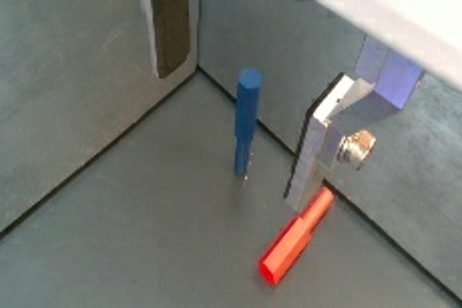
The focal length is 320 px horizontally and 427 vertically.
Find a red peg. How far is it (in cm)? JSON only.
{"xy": [296, 238], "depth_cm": 30.2}
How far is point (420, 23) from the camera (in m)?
0.062
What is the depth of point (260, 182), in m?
0.359
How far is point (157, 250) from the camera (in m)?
0.320
